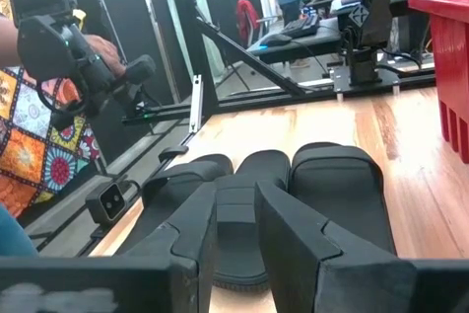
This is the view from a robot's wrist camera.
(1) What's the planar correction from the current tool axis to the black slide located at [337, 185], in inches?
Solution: Right 5.3 in, then down 4.7 in.
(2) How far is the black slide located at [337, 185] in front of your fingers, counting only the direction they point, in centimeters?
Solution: 21.8 cm.
